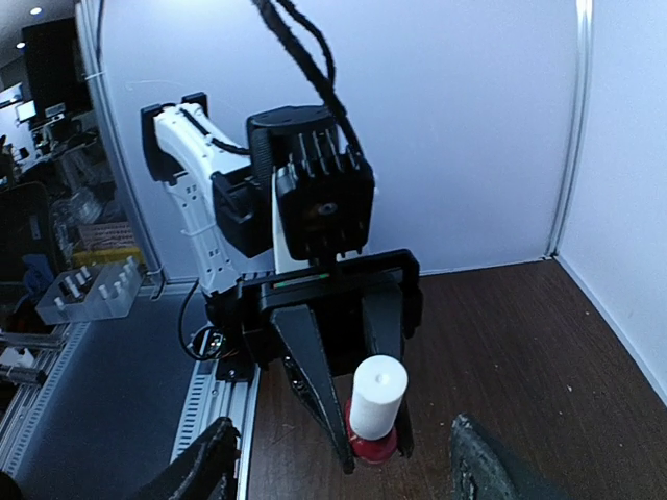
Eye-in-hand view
Operator: What distance separates the point at [109, 307] from the point at [99, 455], in centimetres? Return JSON.
Robot: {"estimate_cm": 37.3}
Operator: Which of the two, the point at [109, 307] or the point at [99, 455], is further from the camera? Return JSON.
Robot: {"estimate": "point at [109, 307]"}
Operator: For the point at [597, 333] and the point at [581, 203], whose distance to the camera is larger? Return JSON.
Robot: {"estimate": "point at [581, 203]"}
